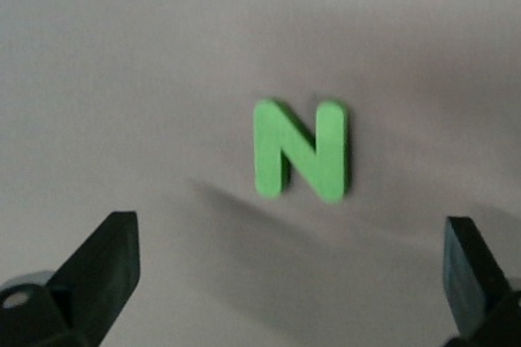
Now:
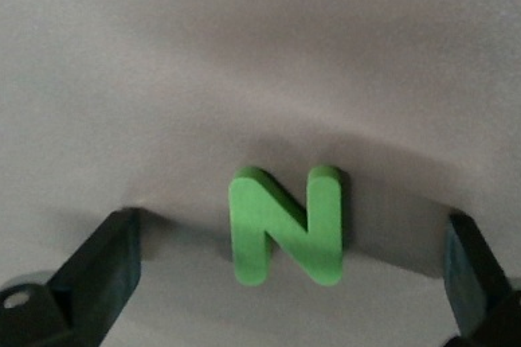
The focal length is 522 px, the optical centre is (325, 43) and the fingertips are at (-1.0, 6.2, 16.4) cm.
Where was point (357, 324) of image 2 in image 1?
[360, 246]
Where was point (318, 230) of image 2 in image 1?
[325, 151]
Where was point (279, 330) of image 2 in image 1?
[291, 244]
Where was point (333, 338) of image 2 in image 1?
[339, 257]
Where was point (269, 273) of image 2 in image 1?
[283, 186]
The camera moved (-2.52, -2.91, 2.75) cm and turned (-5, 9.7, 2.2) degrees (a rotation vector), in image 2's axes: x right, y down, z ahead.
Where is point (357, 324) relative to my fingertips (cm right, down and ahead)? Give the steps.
Same point in image 1: (360, 246)
Lens distortion: small
Corrected for the turn = (360, 246) rotated by (5, -9.7, -2.2) degrees = (278, 196)
Shift in y = 196 - 324 = -128 px
Pixels from centre = 196 - 43 = 153 px
Depth = (focal length × move down - pixels from centre × move ahead) / shift = (522 × (-2.91) - 153 × 2.75) / (-128) = (-1519.02 - 420.75) / (-128) = -1939.77 / (-128) = 15.2 cm
Right of the camera = (x - centre x) × depth / focal length = (357 - 325) × 15.2 / 522 = 0.9 cm
Down from the camera = (y - centre y) × depth / focal length = (324 - 43) × 15.2 / 522 = 8.2 cm
From the fingertips = (right, down, depth) - fingertips = (0.9, 8.2, 15.2) - (-1.0, 6.2, 16.4) = (1.9, 2.0, -1.2) cm
Between the fingers? no
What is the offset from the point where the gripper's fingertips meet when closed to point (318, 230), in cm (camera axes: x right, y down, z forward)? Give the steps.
Same point in image 1: (325, 151)
Lens distortion: small
Corrected for the turn = (325, 151) rotated by (5, -9.7, -2.2) degrees = (240, 107)
Shift in y = 107 - 230 = -123 px
Pixels from centre = 107 - 43 = 64 px
Depth = (focal length × move down - pixels from centre × move ahead) / shift = (522 × (-2.91) - 64 × 2.75) / (-123) = (-1519.02 - 176) / (-123) = -1695.02 / (-123) = 13.8 cm
Right of the camera = (x - centre x) × depth / focal length = (318 - 325) × 13.8 / 522 = -0.2 cm
Down from the camera = (y - centre y) × depth / focal length = (230 - 43) × 13.8 / 522 = 4.9 cm
From the fingertips = (right, down, depth) - fingertips = (-0.2, 4.9, 13.8) - (-1.0, 6.2, 16.4) = (0.8, -1.3, -2.6) cm
Between the fingers? maybe
